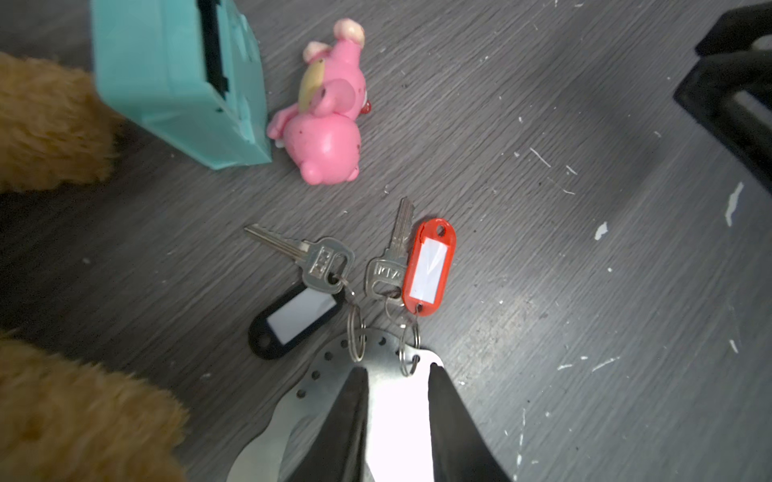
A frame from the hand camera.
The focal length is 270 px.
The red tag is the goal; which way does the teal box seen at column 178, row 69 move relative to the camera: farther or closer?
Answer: Farther
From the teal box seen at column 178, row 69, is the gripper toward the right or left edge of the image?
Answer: Right
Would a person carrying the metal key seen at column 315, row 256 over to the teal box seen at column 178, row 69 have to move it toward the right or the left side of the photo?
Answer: Left
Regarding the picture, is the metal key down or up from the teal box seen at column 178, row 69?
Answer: Down
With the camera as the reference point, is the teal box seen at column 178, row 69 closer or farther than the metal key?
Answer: Closer
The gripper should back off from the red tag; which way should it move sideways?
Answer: Left
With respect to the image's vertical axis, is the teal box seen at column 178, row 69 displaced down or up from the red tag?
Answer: Up
